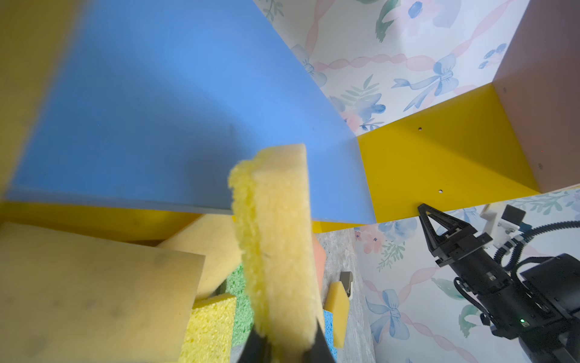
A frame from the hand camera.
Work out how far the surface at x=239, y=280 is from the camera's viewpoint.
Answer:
10.6 inches
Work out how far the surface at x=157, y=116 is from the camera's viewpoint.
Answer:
3.2 inches
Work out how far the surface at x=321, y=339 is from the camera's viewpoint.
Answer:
2.5 inches
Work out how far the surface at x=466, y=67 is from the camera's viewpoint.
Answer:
22.3 inches
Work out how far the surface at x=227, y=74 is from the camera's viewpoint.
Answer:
5.3 inches
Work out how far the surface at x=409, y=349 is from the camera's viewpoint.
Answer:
26.0 inches
